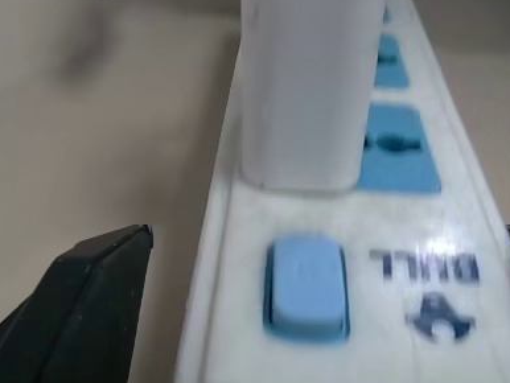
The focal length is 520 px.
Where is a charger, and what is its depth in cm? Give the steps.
Location: (312, 32)
Opposite edges: (243, 35), (379, 40)
Size in pixels = √((379 - 243)² + (40 - 35)²) = 136 px
Physical size ≈ 2.3 cm
Distance = focal length × physical size / size in pixels = 520 × 2.3 / 136 = 8.8 cm
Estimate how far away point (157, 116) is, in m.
0.177
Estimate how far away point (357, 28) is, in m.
0.084
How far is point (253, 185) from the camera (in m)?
0.107
